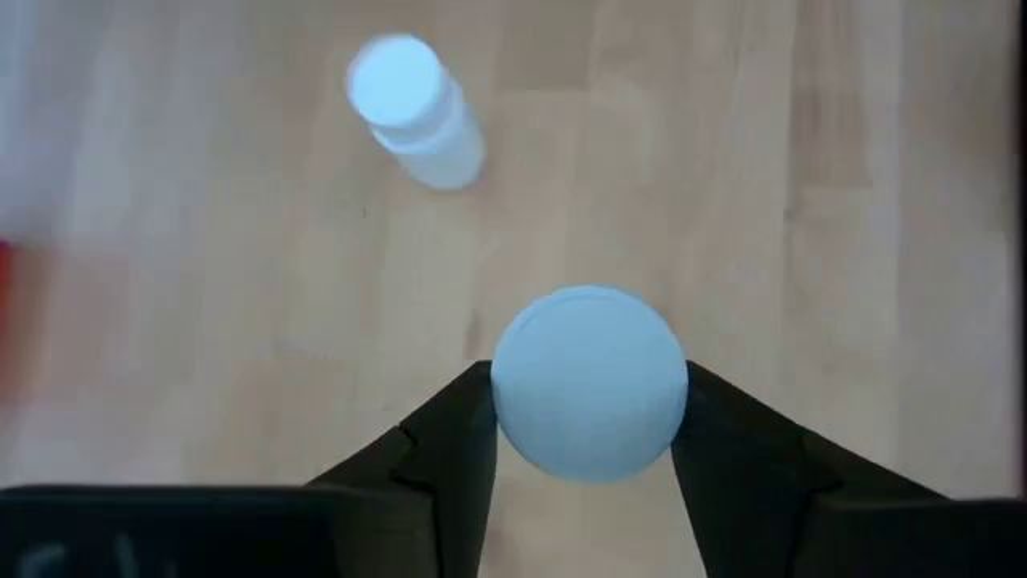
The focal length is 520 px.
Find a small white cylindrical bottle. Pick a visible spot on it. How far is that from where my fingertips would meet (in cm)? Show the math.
Where the fingertips would meet: pixel (566, 385), depth ≈ 11.0 cm
Small white cylindrical bottle: pixel (405, 90), depth ≈ 18.7 cm
Ahead = object depth − fingertip depth = 18.7 − 11.0 = 7.7 cm
Right of the fingertips ≈ -5.1 cm
Down from the fingertips ≈ -9.3 cm
Straight-line distance = √(ahead² + right² + down²) = √(7.7² + (-5.1)² + (-9.3)²) = 13.1 cm
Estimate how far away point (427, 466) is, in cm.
6.3
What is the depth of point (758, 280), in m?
0.229
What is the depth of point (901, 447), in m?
0.214
